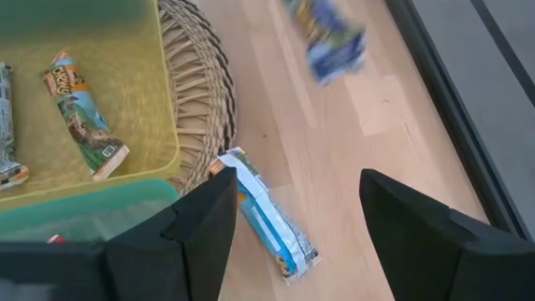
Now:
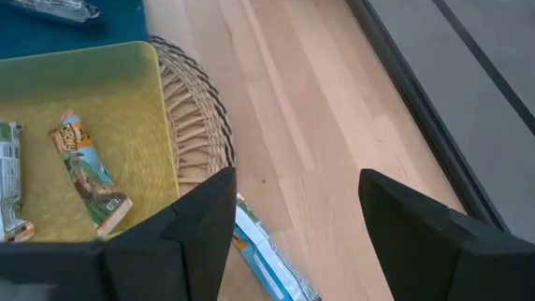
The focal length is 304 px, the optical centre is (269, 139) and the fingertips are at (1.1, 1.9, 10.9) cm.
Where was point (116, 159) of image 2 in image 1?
[112, 106]
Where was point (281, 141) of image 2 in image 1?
[284, 96]
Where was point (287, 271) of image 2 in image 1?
[285, 224]
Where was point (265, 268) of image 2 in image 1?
[263, 221]
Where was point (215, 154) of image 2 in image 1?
[216, 106]
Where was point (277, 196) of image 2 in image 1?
[278, 152]
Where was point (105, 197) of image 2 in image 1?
[101, 143]
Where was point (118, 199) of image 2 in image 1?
[114, 146]
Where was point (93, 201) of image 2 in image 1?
[89, 146]
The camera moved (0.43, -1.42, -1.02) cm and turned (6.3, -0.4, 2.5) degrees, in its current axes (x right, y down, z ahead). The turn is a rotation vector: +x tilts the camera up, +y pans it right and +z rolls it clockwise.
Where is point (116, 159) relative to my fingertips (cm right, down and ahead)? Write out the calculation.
In image 1: (112, 106)
Lens distortion: small
Without the rotation = (112, 106) rotated by (-6.3, 0.4, -2.5) degrees = (115, 146)
Disparity in y = 146 - 159 = -13 px
Pixels from centre = 146 - 139 = 7 px
Depth = (focal length * move down - pixels from centre * move ahead) / disparity = (304 * (-1.42) - 7 * (-1.02)) / (-13) = (-431.68 - (-7.14)) / (-13) = -424.54 / (-13) = 32.7 cm
Right of the camera ≈ -16.6 cm
Down from the camera ≈ 2.1 cm
From the fingertips = (right, down, depth) - fingertips = (-16.6, 2.1, 32.7) - (1.1, 1.9, 10.9) = (-17.7, 0.2, 21.8) cm
Between the fingers? no
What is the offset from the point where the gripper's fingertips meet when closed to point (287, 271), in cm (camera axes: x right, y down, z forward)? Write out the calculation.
In image 1: (285, 224)
Lens distortion: small, but the point shifts too little to triangulate reliably
Depth ≈ 27.7 cm
Right of the camera = (x - centre x) * depth / focal length = (287 - 269) * 27.7 / 304 = 1.6 cm
Down from the camera = (y - centre y) * depth / focal length = (271 - 139) * 27.7 / 304 = 12.0 cm
From the fingertips = (right, down, depth) - fingertips = (1.6, 12.0, 27.7) - (1.1, 1.9, 10.9) = (0.5, 10.1, 16.8) cm
Between the fingers? no
